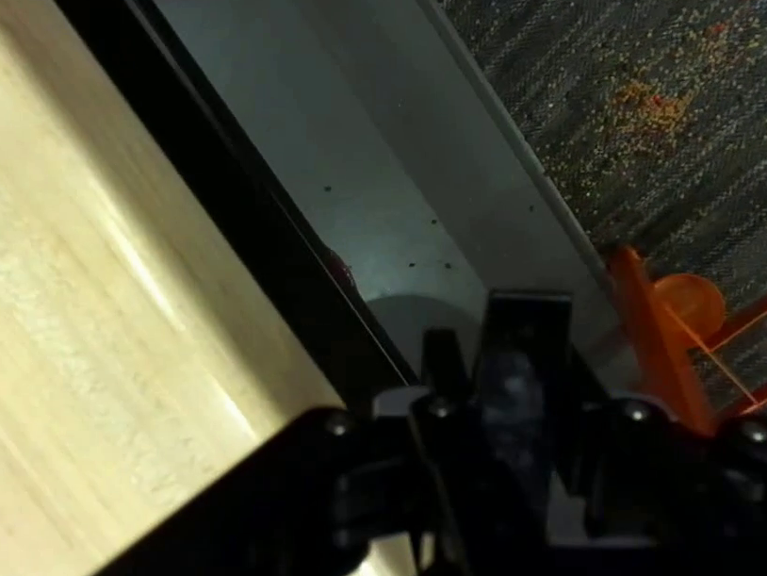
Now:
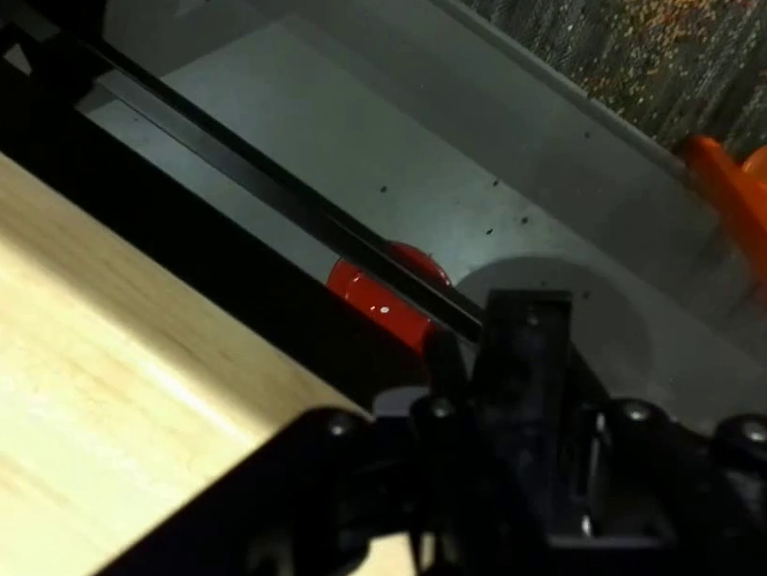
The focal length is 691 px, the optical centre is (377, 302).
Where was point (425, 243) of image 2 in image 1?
[347, 254]
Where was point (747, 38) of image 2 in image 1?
[695, 174]
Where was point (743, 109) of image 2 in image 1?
[670, 235]
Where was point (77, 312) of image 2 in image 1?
[88, 186]
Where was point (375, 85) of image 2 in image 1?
[355, 87]
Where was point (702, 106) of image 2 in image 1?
[637, 219]
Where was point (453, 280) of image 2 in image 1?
[364, 298]
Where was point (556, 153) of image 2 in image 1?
[498, 213]
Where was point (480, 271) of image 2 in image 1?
[390, 299]
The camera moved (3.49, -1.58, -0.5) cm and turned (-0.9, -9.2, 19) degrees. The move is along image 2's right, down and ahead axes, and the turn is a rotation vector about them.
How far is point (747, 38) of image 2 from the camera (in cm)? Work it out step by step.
In image 1: (695, 174)
Lens distortion: small
Without the rotation = (695, 174) rotated by (0.9, 9.2, -19) degrees = (772, 26)
Parallax in x = 772 - 747 = 25 px
Pixels from centre = 772 - 377 = 395 px
Depth = (focal length × move right - pixels from centre × move ahead) / parallax = (691 × 3.49 - 395 × (-0.5)) / 25 = (2411.59 - (-197.5)) / 25 = 2609.09 / 25 = 104.4 cm
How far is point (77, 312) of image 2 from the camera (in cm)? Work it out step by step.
In image 1: (88, 186)
Lens distortion: small
Without the rotation = (88, 186) rotated by (0.9, 9.2, -19) degrees = (187, 259)
Parallax in x = 187 - 77 = 110 px
Pixels from centre = 187 - 377 = -190 px
Depth = (focal length × move right - pixels from centre × move ahead) / parallax = (691 × 3.49 - (-190) × (-0.5)) / 110 = (2411.59 - 95) / 110 = 2316.59 / 110 = 21.1 cm
